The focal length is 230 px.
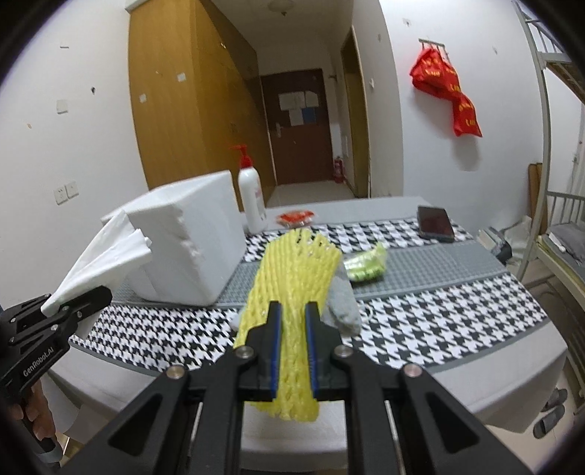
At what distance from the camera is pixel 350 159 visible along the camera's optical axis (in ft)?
9.713

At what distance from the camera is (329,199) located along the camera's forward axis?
9.991 ft

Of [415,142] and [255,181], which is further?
[415,142]

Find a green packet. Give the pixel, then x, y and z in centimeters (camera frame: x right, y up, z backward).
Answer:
(367,266), at (10.4, -3.9, -30.4)

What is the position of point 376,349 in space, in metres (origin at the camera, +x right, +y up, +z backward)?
(0.090, -0.119, -0.211)

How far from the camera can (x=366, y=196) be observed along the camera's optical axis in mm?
2863

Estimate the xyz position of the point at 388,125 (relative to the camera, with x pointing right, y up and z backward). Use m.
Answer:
(0.672, 0.796, -1.359)

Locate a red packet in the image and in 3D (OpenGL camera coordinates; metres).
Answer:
(296, 218), at (0.009, 0.042, -0.507)

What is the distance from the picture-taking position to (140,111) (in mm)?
1243

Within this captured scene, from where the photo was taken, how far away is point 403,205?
0.561 metres

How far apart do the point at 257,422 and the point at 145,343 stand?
20.0cm

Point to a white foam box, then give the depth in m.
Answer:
(188,253), 0.266 m

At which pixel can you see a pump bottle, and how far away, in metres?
(251, 199), 0.475 metres

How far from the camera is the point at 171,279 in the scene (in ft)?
0.956

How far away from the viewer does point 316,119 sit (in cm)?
348.3

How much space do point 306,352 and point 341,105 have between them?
11.428ft

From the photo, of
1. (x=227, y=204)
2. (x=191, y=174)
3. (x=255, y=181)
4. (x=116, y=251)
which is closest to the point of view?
(x=116, y=251)

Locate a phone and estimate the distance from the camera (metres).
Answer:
(435,223), 0.421 metres

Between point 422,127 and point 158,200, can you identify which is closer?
point 158,200

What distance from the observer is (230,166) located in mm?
1867

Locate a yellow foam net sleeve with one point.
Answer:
[292,279]

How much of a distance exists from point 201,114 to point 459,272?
163.5 centimetres

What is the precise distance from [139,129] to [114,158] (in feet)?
1.116
